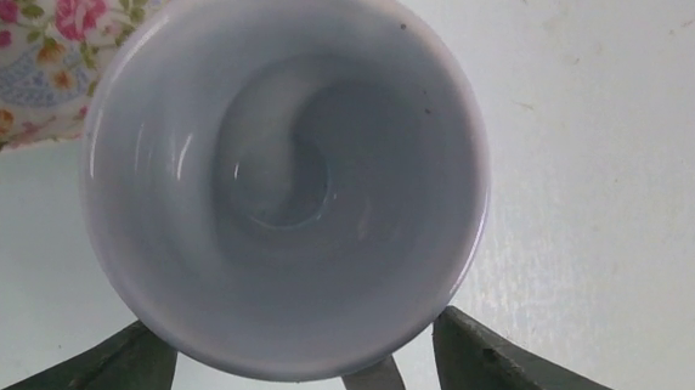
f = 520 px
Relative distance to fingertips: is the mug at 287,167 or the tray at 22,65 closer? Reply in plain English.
The mug is closer.
